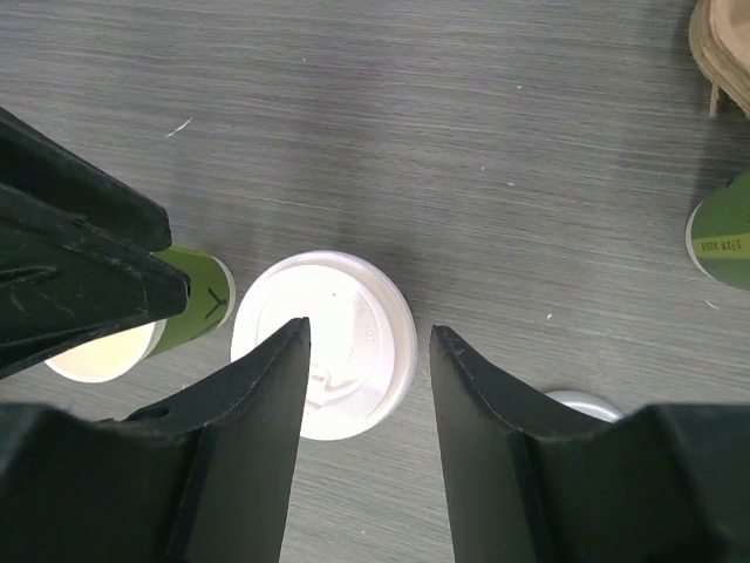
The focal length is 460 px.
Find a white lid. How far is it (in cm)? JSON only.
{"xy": [363, 333], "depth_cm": 20.4}
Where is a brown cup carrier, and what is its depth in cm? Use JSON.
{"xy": [720, 24], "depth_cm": 22.1}
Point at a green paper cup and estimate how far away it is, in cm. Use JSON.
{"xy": [100, 360], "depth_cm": 25.3}
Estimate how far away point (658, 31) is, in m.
0.283
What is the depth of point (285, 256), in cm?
34.0
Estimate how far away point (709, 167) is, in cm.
27.9
